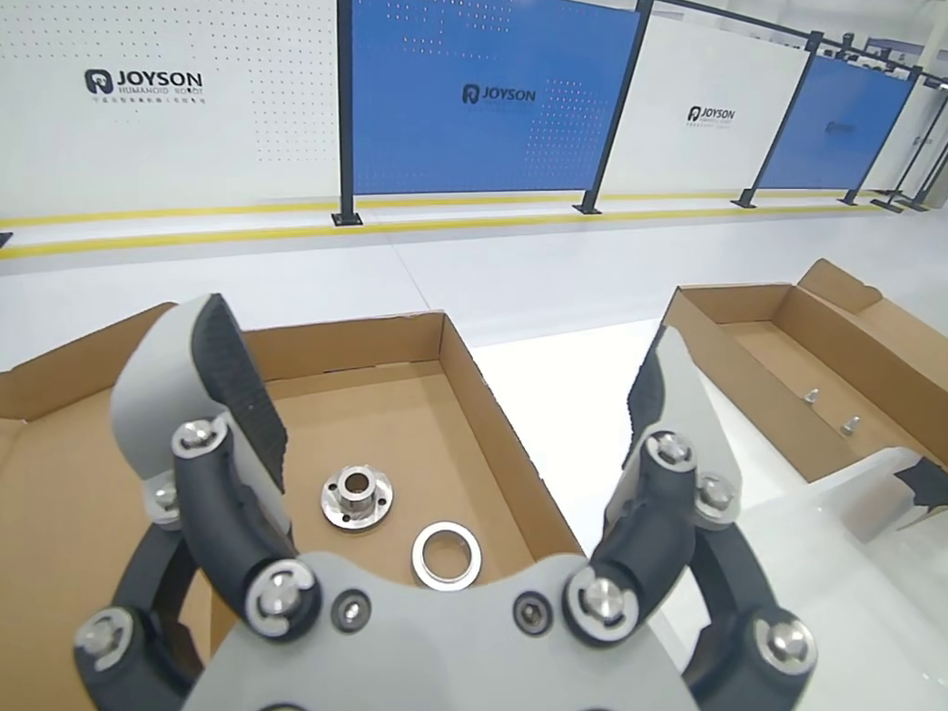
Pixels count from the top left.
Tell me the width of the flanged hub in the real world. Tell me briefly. 5.8 cm or so.
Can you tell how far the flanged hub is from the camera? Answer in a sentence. It's roughly 33.2 cm from the lens.
